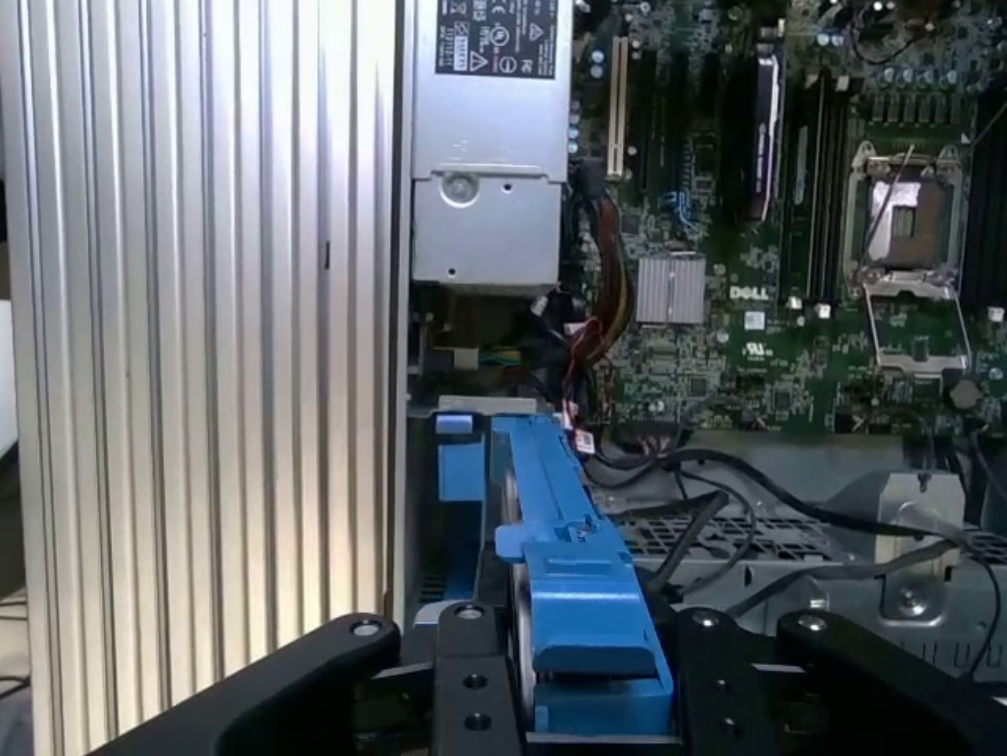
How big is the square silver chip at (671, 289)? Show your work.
Actual size ≈ 4.6 cm
Edge pixels: (636, 289), (705, 289)
Size in pixels = 705 - 636 = 69 px
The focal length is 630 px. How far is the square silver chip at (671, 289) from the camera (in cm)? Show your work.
Distance = focal length · actual size / size in pixels = 630 · 4.6 / 69 = 42.0 cm
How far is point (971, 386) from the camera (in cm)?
41.9
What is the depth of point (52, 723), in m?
0.473
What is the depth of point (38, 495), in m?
0.463
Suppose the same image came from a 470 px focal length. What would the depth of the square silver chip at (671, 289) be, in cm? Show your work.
Distance = focal length · actual size / size in pixels = 470 · 4.6 / 69 = 31.3 cm
